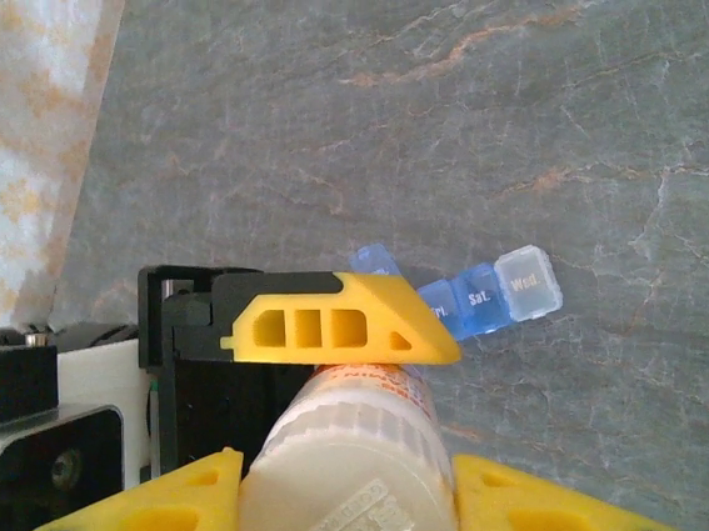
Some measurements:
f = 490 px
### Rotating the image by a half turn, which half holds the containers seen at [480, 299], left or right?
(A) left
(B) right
(A) left

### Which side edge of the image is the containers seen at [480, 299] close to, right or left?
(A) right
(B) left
(A) right

